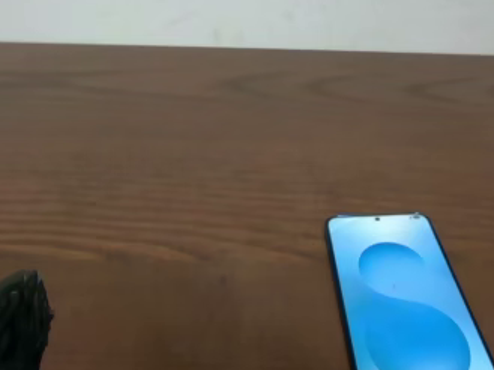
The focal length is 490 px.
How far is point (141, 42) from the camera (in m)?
0.582
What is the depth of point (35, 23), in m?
0.566
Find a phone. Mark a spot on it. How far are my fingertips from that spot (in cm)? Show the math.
Where the fingertips would meet: pixel (287, 304), depth ~ 9.5 cm
Phone: pixel (419, 358), depth ~ 25.6 cm
Forward = object depth - fingertip depth = 25.6 - 9.5 = 16.1 cm
Right of the fingertips ~ 6.8 cm
Down from the fingertips ~ 8.6 cm
Distance = sqrt(forward**2 + right**2 + down**2) = sqrt(16.1**2 + 6.8**2 + 8.6**2) = 19.5 cm
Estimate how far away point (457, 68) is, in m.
0.581
